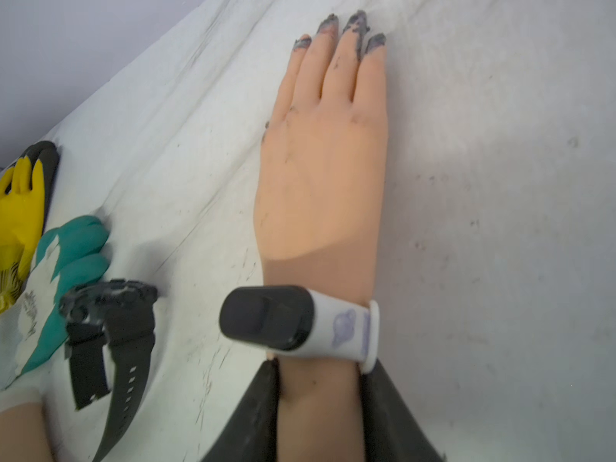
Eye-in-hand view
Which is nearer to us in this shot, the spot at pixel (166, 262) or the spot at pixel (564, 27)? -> Going with the spot at pixel (564, 27).
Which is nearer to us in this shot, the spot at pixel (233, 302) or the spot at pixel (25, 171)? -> Going with the spot at pixel (233, 302).
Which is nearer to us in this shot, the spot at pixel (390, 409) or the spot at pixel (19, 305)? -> Going with the spot at pixel (390, 409).
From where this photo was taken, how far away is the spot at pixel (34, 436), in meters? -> 0.24m.
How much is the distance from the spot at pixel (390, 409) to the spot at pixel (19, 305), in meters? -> 0.43m or so.
